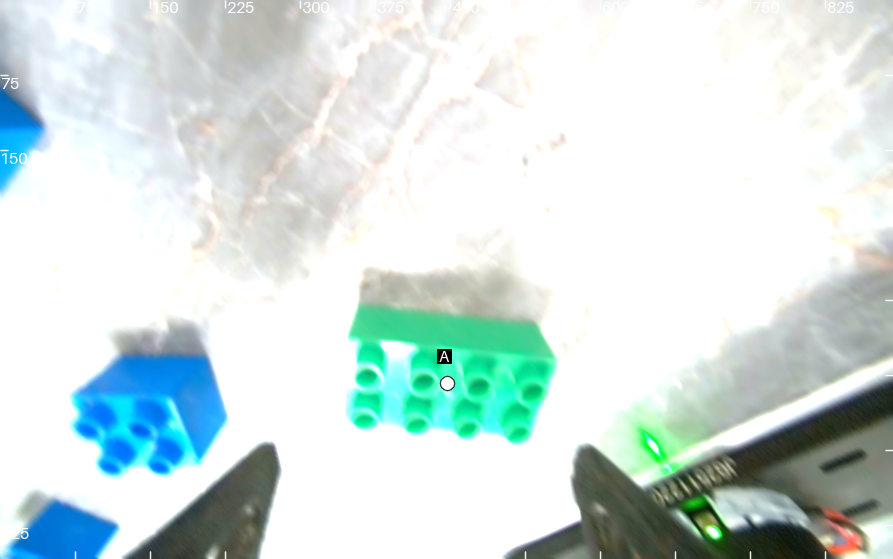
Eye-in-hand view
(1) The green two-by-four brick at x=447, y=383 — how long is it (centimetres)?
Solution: 6.1 cm
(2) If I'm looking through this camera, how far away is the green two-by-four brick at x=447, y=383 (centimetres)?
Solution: 9.7 cm
